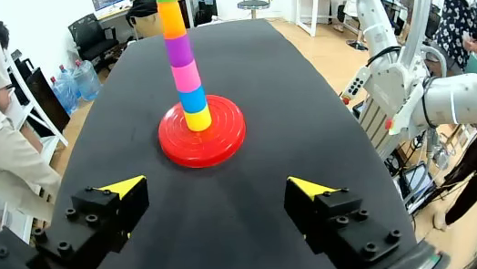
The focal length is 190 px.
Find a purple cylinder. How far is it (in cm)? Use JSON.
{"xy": [179, 50], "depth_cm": 25.5}
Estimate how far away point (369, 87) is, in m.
0.46
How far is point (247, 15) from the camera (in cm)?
316.5
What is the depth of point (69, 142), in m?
1.38
